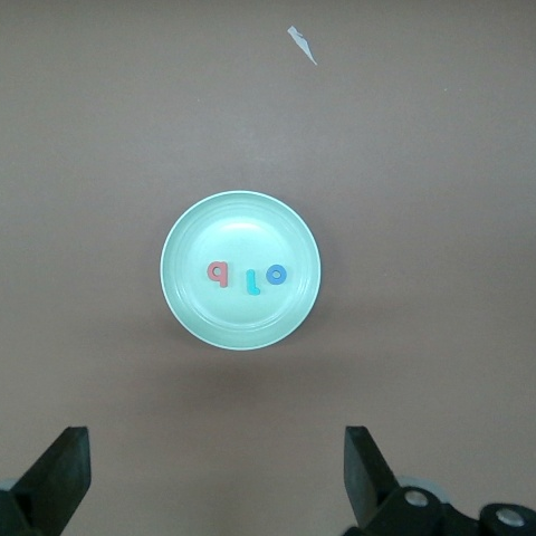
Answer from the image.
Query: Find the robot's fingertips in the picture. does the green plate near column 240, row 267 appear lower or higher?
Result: Higher.
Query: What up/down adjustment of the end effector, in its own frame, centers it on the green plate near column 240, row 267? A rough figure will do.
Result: 0.04 meters up.
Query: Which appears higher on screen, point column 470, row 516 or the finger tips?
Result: The finger tips.
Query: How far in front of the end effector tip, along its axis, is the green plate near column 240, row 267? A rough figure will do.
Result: Roughly 0.39 meters.
